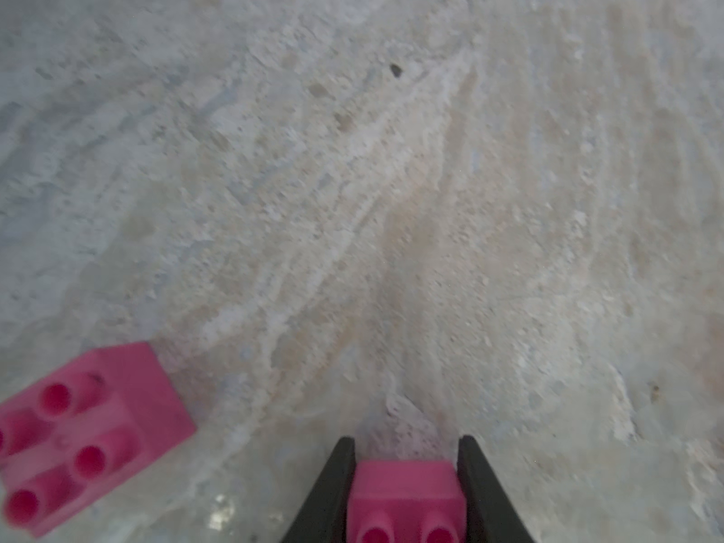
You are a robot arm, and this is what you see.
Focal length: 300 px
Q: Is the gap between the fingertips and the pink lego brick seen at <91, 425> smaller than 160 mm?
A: Yes
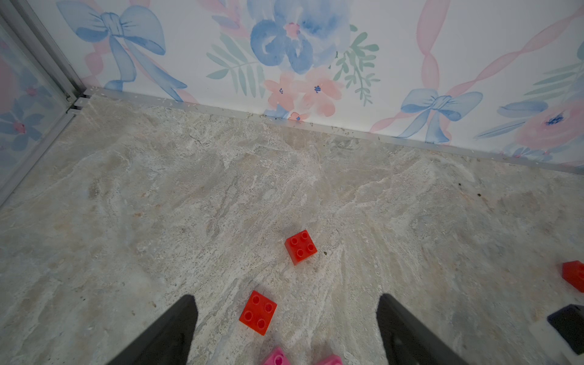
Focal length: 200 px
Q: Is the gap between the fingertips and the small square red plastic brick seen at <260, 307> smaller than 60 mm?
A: No
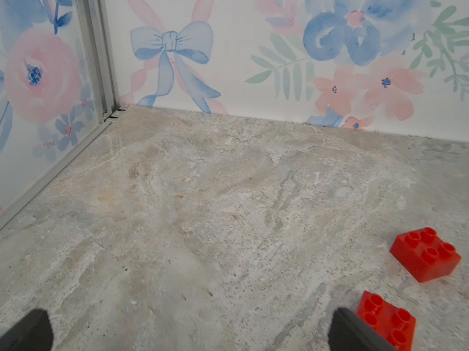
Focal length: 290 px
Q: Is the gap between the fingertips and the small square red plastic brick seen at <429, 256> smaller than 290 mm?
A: Yes
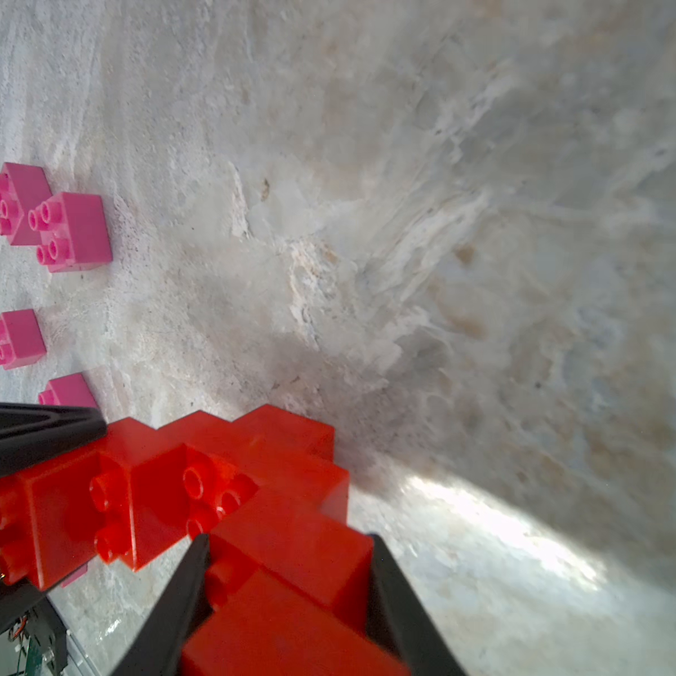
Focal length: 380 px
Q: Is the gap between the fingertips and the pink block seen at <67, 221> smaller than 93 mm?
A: No
